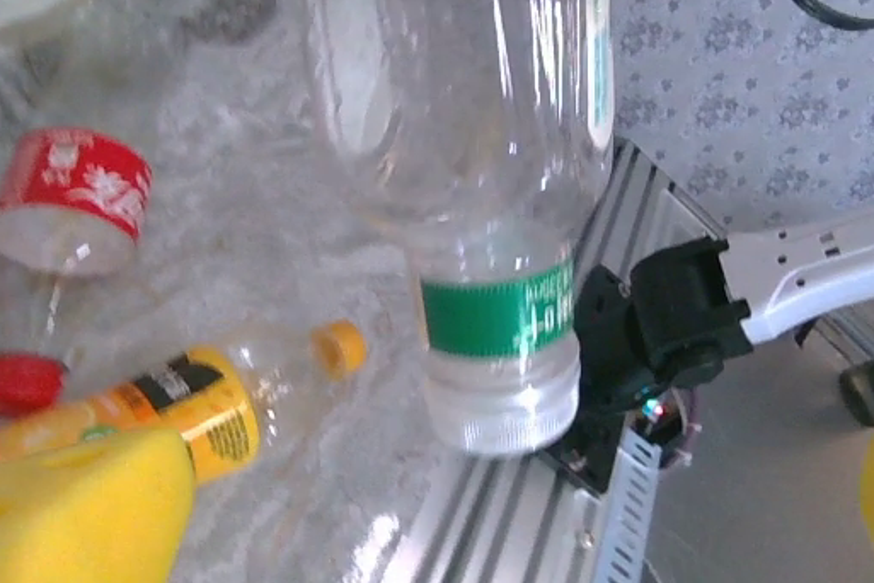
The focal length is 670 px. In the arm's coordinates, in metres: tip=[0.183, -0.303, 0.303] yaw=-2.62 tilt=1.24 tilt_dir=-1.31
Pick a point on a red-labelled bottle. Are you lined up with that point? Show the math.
Red-labelled bottle: pixel (72, 190)
Going straight down, the gripper lands: below the image
Error right in the image ≈ -0.092 m
Error up in the image ≈ 0.171 m
Image right, in the arm's axes = (cos(yaw), sin(yaw)) = (cos(-2.62), sin(-2.62)) = (-0.867, -0.498)
Image up, in the arm's axes = (-sin(yaw), cos(yaw)) = (0.498, -0.867)
Move = error right × image right + error up × image up = -0.092 × (-0.867, -0.498) + 0.171 × (0.498, -0.867) = (0.165, -0.102) m
Goal = tip + move = (0.183, -0.303) + (0.165, -0.102) = (0.348, -0.405) m
Length of the move = √(0.165² + (-0.102)²) = 0.194 m
Lined up (within 0.02 m)? 0.194 ≥ 0.02, so no
